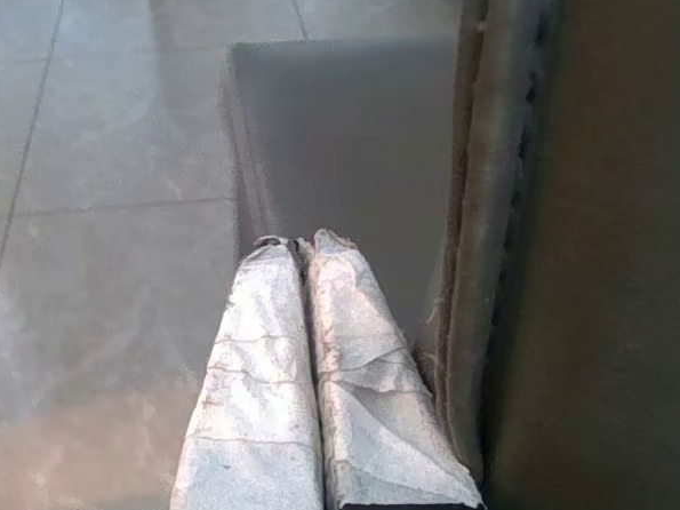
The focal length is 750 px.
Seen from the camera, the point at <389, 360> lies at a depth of 0.103 m.
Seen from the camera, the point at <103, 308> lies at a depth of 1.081 m.
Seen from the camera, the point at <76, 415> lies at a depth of 0.929 m.
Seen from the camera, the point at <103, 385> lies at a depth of 0.968 m.
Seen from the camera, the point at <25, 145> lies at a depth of 1.405 m.
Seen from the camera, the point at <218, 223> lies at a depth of 1.252 m.
